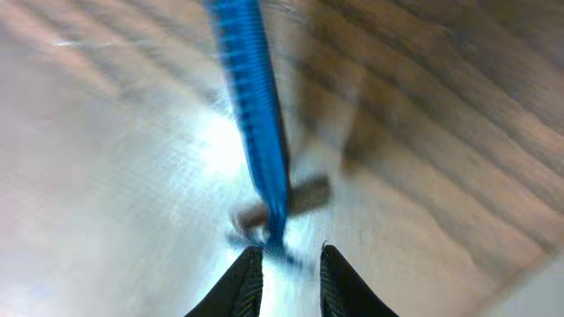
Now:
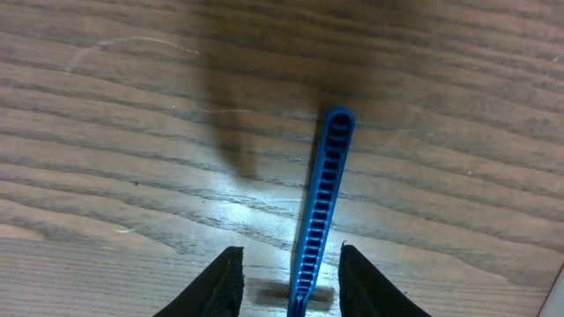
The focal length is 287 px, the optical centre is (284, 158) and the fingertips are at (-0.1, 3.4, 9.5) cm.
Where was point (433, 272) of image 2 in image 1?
[405, 224]
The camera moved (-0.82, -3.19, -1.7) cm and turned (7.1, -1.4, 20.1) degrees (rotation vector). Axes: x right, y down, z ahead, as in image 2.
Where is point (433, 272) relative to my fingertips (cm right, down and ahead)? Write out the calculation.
In image 1: (405, 224)
Lens distortion: small
Corrected for the turn = (405, 224) rotated by (-7.1, 1.4, -20.1) degrees = (439, 213)
Parallax in y = 213 − 272 = -59 px
Pixels from centre = 213 − 158 = 55 px
Depth = (focal length × move down − pixels from centre × move ahead) ÷ parallax = (287 × (-3.19) − 55 × (-1.7)) ÷ (-59) = (-915.53 − (-93.5)) ÷ (-59) = -822.03 ÷ (-59) = 13.9 cm
Right of the camera = (x − centre x) × depth ÷ focal length = (433 − 284) × 13.9 ÷ 287 = 7.2 cm
Down from the camera = (y − centre y) × depth ÷ focal length = (272 − 158) × 13.9 ÷ 287 = 5.5 cm
Offset = (right, down, depth) − fingertips = (7.2, 5.5, 13.9) − (-0.1, 3.4, 9.5) = (7.3, 2.1, 4.4) cm
Would closing now pinch that exact spot? no
